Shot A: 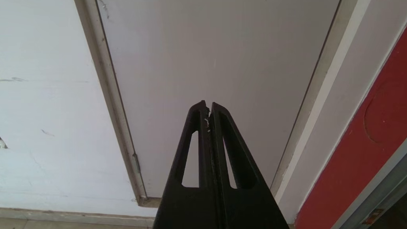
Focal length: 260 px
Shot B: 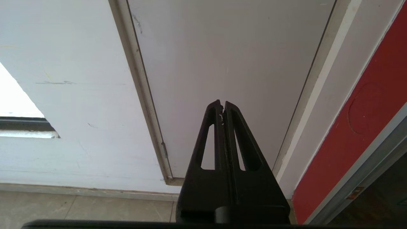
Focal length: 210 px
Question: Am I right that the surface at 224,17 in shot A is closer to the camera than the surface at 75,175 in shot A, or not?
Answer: Yes.

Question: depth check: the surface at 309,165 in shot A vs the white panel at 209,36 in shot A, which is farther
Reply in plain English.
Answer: The surface at 309,165 in shot A sits farther back.

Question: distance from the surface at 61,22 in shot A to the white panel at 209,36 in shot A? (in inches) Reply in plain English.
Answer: Best guess: 12.6 inches.

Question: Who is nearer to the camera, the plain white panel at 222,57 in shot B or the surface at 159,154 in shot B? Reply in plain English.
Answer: That's the plain white panel at 222,57 in shot B.

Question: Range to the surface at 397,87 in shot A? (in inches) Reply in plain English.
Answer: Roughly 21.3 inches.

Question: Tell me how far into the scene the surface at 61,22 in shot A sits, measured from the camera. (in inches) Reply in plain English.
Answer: It's roughly 21.0 inches from the lens.

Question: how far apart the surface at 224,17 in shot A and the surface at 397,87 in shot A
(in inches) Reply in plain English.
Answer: About 14.9 inches, straight-line.

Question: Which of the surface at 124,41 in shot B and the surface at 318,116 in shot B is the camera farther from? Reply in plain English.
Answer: It would be the surface at 318,116 in shot B.

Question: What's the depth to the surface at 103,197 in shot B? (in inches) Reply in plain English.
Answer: 48.1 inches from the camera.

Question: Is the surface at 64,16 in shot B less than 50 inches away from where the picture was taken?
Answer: Yes.

